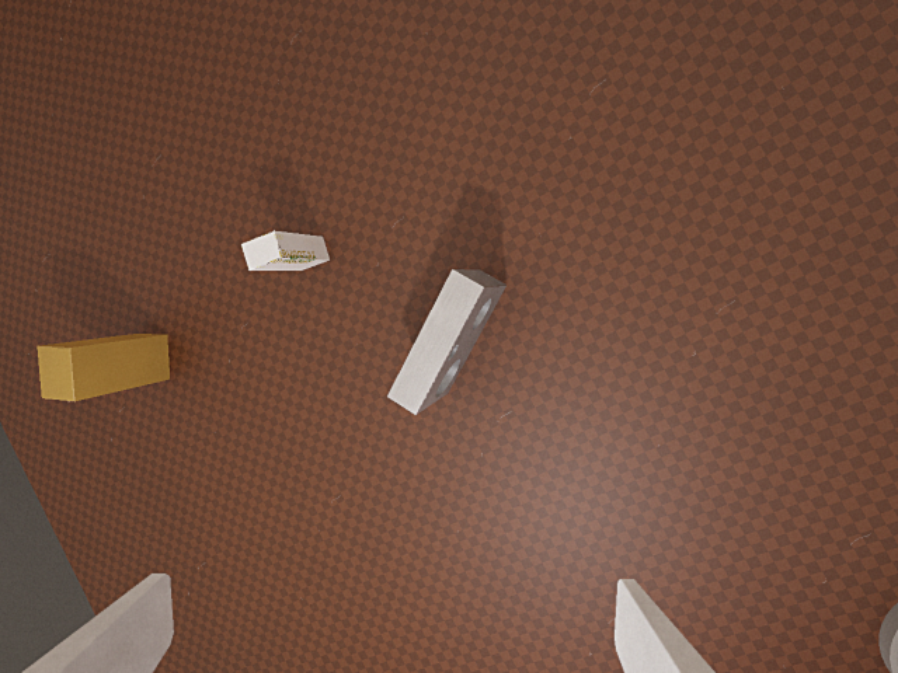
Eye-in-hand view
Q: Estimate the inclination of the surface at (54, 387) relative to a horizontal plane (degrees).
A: 0
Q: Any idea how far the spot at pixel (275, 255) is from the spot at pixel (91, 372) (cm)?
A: 21.2
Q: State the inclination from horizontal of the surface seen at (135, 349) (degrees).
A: 90
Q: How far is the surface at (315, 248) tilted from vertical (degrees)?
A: 0
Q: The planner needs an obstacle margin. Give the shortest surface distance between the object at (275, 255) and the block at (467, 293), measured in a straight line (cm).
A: 12.8
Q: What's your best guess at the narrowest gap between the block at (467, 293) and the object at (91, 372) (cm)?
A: 28.1
